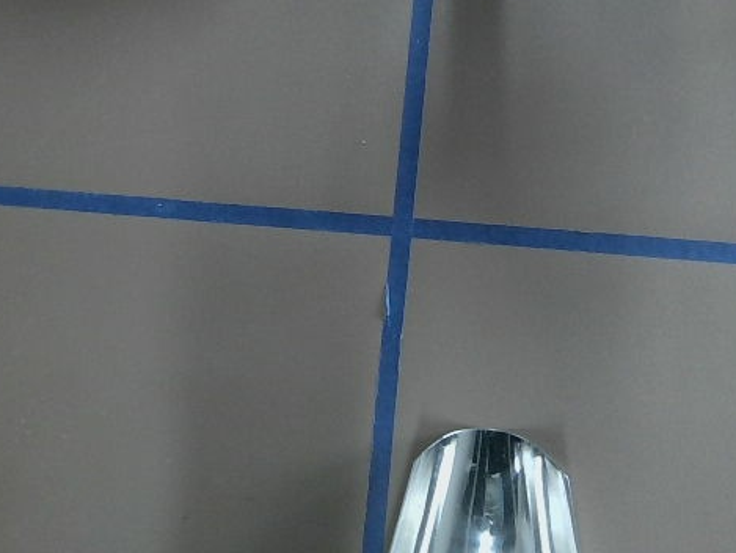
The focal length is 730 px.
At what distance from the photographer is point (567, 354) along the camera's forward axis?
1.132 feet

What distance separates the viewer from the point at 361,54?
361mm

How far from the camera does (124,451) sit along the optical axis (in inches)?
14.45

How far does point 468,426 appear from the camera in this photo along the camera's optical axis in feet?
1.14

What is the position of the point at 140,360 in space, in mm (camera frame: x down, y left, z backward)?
(41, 112, -368)

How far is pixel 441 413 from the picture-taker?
0.35 metres

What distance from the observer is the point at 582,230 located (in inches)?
13.63

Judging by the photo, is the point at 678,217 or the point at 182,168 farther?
the point at 182,168

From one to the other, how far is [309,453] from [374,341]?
0.06m

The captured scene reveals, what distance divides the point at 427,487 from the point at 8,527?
209 mm

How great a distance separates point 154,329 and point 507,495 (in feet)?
0.62

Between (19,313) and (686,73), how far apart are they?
0.35 m

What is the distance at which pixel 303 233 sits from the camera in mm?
361

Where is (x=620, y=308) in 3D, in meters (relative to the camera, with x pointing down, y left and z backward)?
(0.015, -0.121, -0.343)

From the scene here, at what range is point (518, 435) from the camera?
34.6 cm

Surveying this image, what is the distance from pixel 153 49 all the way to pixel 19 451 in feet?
0.70

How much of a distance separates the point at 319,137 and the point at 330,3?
69 millimetres

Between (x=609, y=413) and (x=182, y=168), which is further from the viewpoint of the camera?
(x=182, y=168)

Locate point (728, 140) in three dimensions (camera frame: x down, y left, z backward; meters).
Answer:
(-0.066, -0.174, -0.340)

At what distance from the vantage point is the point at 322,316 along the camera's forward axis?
0.36 m
